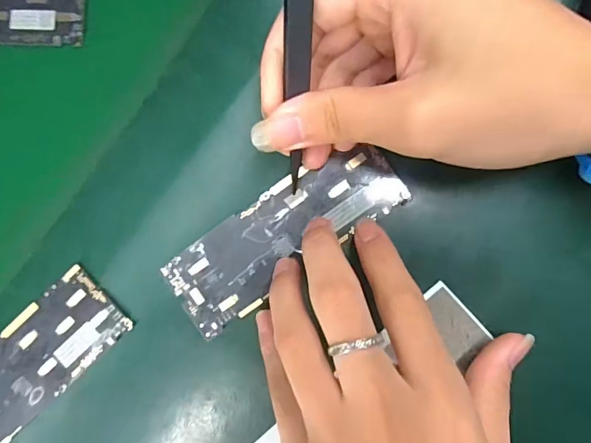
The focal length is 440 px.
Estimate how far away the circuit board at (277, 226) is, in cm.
22.0
